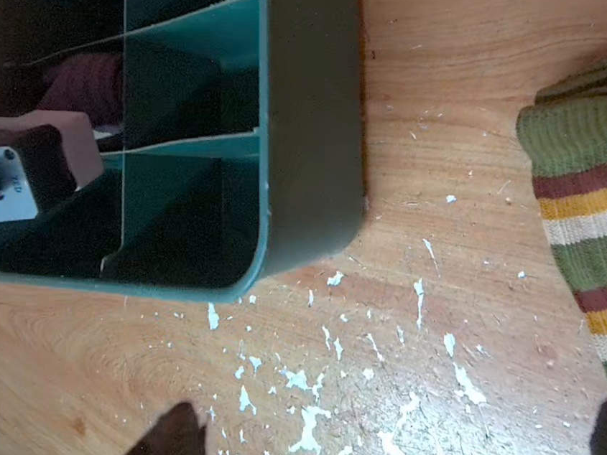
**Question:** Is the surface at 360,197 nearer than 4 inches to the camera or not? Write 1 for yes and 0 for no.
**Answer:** 0

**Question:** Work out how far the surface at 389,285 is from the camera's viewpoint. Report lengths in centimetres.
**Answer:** 25.8 centimetres, roughly.

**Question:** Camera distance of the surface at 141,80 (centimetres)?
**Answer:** Its depth is about 27.5 centimetres.

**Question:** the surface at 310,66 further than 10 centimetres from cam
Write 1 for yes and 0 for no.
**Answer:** 1

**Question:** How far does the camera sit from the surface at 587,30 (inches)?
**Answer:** 7.2 inches or so.

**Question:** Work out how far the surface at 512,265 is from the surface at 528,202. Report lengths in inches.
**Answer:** Looks like 1.1 inches.

